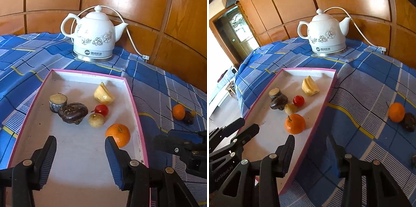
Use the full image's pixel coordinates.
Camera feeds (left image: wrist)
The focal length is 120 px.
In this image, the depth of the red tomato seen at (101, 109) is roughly 22.7cm.
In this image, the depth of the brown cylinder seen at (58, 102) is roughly 21.0cm.
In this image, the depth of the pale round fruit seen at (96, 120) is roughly 20.4cm.
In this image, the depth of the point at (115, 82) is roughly 31.3cm.
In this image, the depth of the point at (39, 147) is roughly 16.6cm.
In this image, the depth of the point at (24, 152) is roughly 15.1cm.
